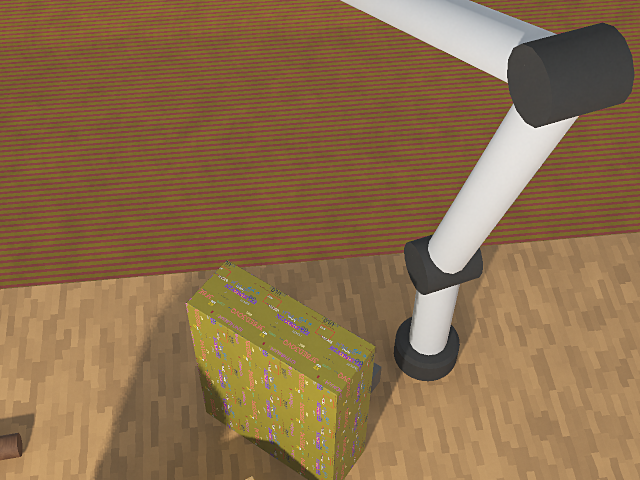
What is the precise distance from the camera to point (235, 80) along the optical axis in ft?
8.44

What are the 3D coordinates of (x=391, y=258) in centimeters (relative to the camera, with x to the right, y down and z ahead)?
(8.8, 2.3, 111.6)

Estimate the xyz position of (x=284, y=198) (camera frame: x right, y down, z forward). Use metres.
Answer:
(-0.090, -0.105, 2.301)

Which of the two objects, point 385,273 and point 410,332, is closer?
point 410,332

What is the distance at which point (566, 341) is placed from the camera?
1044 millimetres

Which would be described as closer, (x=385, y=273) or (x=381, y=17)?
(x=381, y=17)

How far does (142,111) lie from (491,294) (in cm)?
162.2

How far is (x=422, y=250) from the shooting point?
0.86 meters

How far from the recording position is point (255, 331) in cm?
80.1

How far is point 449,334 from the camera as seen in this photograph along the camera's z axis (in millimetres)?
1008

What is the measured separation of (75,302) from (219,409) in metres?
0.24

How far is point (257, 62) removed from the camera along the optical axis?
2620 mm

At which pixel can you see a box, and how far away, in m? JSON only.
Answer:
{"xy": [281, 373], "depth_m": 0.798}

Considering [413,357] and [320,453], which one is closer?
[320,453]

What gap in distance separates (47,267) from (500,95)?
1301mm

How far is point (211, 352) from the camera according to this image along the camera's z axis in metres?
0.86

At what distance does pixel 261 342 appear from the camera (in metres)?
0.79

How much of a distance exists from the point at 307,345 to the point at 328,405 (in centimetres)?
5.5
